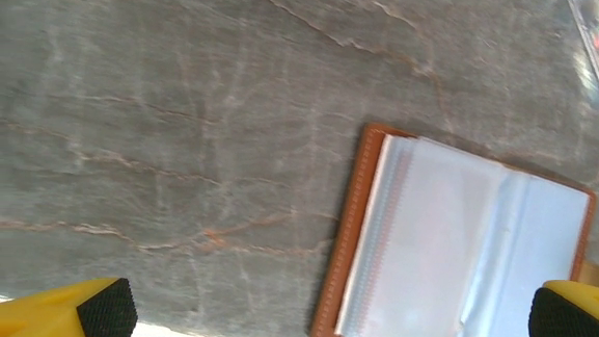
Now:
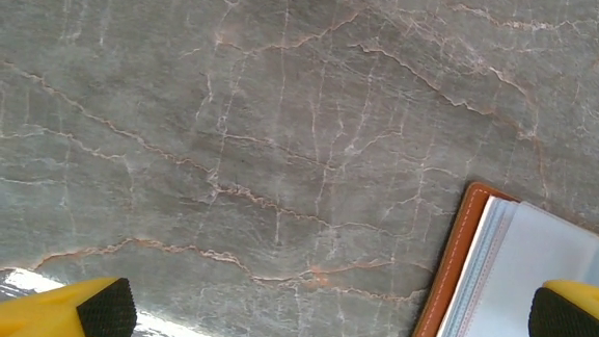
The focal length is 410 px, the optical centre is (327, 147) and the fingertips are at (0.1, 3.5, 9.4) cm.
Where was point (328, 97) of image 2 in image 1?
[197, 46]
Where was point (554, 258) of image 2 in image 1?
[460, 191]
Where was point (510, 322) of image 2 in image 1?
[422, 261]
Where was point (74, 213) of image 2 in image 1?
out of view
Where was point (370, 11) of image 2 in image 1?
out of view
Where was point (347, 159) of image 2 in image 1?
[228, 111]
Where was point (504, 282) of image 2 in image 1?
[410, 221]
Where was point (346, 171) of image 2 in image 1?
[228, 124]
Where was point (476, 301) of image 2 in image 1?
[384, 243]
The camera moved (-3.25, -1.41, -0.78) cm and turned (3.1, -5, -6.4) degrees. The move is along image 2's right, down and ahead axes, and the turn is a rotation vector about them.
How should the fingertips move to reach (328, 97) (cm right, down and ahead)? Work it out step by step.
Match in image 1: (197, 46)
Lens distortion: small
Without the rotation = (197, 46) rotated by (-3.1, 5, 6.4) degrees = (247, 60)
Disparity in x = 247 - 328 = -81 px
Pixels from centre = 247 - 327 = -80 px
Depth = (focal length * move right - pixels from centre * move ahead) / disparity = (410 * (-3.25) - (-80) * (-0.78)) / (-81) = (-1332.5 - 62.4) / (-81) = -1394.9 / (-81) = 17.2 cm
Right of the camera = (x - centre x) * depth / focal length = (328 - 327) * 17.2 / 410 = 0.0 cm
Down from the camera = (y - centre y) * depth / focal length = (97 - 147) * 17.2 / 410 = -2.1 cm
From the fingertips = (right, down, depth) - fingertips = (0.0, -2.1, 17.2) - (0.1, 3.5, 9.4) = (-0.1, -5.6, 7.8) cm
Between the fingers? no
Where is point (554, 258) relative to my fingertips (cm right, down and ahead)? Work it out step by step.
Match in image 1: (460, 191)
Lens distortion: small
Without the rotation = (460, 191) rotated by (-3.1, 5, 6.4) degrees = (495, 233)
Disparity in x = 495 - 554 = -59 px
Pixels from centre = 495 - 327 = 168 px
Depth = (focal length * move right - pixels from centre * move ahead) / disparity = (410 * (-3.25) - 168 * (-0.78)) / (-59) = (-1332.5 - (-131.04)) / (-59) = -1201.46 / (-59) = 20.4 cm
Right of the camera ~ 11.5 cm
Down from the camera ~ 5.5 cm
From the fingertips = (right, down, depth) - fingertips = (11.5, 5.5, 20.4) - (0.1, 3.5, 9.4) = (11.4, 2.0, 11.0) cm
Between the fingers? no
